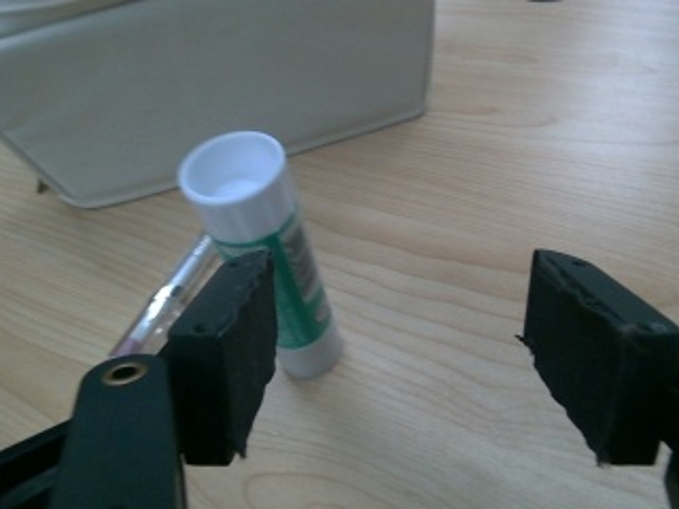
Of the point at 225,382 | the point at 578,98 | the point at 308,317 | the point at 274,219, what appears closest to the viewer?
the point at 225,382

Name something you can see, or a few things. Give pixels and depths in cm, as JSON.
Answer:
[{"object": "glue stick", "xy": [293, 278], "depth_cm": 13.6}, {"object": "pen", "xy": [164, 302], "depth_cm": 20.3}, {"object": "case", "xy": [181, 85], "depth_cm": 20.8}]

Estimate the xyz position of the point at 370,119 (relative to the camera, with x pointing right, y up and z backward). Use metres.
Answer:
(0.017, 0.074, -0.253)

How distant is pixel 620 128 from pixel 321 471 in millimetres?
224

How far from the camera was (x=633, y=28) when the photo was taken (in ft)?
0.956

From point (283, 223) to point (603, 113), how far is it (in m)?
0.214

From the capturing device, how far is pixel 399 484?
150 mm

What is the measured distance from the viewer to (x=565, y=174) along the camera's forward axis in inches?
8.72

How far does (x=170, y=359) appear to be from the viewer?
0.070 meters

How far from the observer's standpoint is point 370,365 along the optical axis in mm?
177

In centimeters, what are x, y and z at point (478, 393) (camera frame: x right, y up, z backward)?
(5.0, -5.0, -16.4)

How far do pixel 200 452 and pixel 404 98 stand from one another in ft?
0.712

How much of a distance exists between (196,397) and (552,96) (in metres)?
0.264

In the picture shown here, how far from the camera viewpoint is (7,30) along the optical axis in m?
0.174

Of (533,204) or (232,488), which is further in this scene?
(533,204)

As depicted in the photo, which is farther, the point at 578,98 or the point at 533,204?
the point at 578,98

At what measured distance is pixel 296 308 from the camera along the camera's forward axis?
0.145 meters

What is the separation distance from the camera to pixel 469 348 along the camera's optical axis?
0.175 meters
